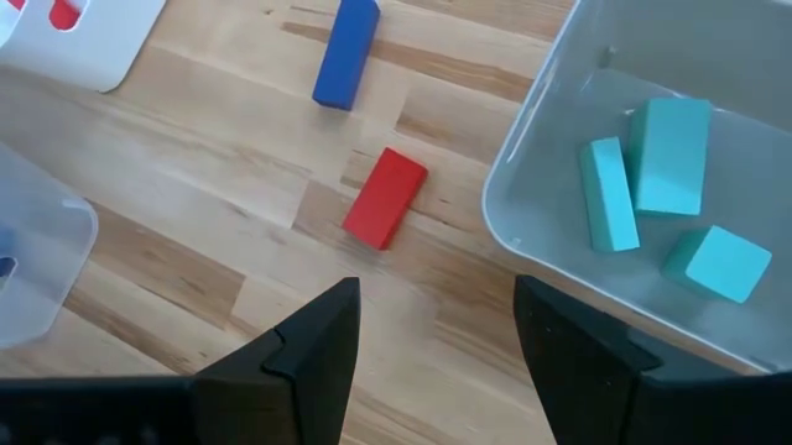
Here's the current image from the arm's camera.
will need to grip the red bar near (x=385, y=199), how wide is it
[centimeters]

About 3.2cm.

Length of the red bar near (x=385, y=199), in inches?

About 2.4in.

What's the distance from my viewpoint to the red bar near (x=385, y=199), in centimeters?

About 25.8cm.

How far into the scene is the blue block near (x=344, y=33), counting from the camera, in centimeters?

About 27.4cm.

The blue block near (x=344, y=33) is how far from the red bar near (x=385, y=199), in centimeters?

About 11.9cm.

